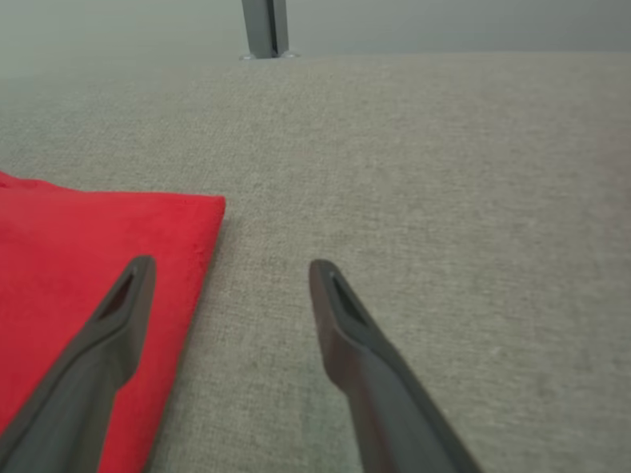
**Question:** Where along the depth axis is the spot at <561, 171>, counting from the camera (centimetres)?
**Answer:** About 21.7 cm from the camera.

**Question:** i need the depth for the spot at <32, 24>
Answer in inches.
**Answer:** 24.2 in.

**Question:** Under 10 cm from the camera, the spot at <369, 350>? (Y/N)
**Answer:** Y

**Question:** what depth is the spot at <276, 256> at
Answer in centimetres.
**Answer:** It's roughly 18.3 cm from the lens.

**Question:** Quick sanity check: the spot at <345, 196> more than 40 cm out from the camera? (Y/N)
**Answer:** N

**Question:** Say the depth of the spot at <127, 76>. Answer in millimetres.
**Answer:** That's 348 mm.

